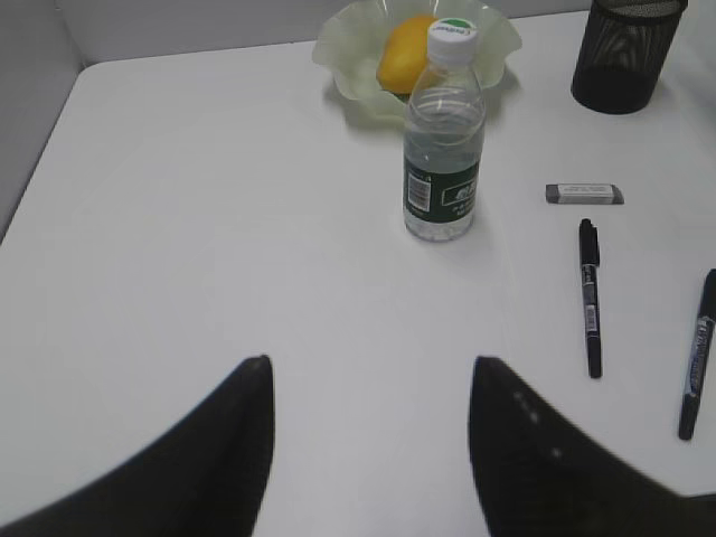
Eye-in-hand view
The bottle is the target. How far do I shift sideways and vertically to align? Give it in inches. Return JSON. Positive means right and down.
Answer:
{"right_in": 2.1, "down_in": -1.3}
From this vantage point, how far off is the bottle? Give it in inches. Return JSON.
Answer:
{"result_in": 14.4}
